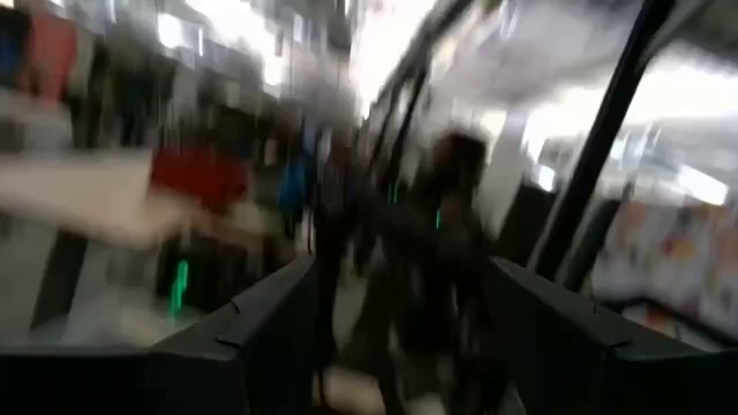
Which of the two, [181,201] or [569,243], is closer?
[569,243]

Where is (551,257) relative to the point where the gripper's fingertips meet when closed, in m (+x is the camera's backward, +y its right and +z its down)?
(-0.676, 0.371, 0.080)

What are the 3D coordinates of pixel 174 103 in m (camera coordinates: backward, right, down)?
(-4.710, -2.497, -1.367)

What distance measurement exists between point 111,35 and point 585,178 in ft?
18.156

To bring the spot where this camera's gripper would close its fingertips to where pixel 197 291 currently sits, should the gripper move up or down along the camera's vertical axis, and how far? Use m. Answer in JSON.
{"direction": "down", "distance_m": 0.436}

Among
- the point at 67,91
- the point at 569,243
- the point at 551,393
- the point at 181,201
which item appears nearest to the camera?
the point at 551,393

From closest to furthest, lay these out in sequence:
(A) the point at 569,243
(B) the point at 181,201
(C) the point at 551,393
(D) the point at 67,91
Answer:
(C) the point at 551,393, (A) the point at 569,243, (B) the point at 181,201, (D) the point at 67,91

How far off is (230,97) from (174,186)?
3.185m

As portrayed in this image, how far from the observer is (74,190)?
1533 mm

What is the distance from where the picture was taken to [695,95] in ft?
8.284

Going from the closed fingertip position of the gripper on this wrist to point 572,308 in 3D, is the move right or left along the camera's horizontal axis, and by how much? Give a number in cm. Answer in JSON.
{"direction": "right", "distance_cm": 3.0}

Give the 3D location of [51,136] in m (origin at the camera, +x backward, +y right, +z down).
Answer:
(-3.994, -3.462, -0.803)

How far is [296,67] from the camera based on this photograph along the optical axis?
188.00 inches

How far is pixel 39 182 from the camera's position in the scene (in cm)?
148.0

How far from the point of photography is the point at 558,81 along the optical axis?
3810 mm

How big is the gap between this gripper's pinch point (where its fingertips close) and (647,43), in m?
0.839

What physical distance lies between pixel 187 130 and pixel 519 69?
402.1cm

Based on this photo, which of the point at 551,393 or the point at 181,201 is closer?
the point at 551,393

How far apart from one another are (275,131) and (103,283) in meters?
2.737

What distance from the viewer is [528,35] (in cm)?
382.2

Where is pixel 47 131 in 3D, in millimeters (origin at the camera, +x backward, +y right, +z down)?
(-3949, -3460, -843)

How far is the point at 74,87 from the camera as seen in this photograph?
4.370 metres

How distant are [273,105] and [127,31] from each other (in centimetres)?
193.9

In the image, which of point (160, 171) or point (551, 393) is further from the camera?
point (160, 171)

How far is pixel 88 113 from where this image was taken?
4.462 m

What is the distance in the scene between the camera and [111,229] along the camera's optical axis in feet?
4.209

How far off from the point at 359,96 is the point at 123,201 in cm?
356.5
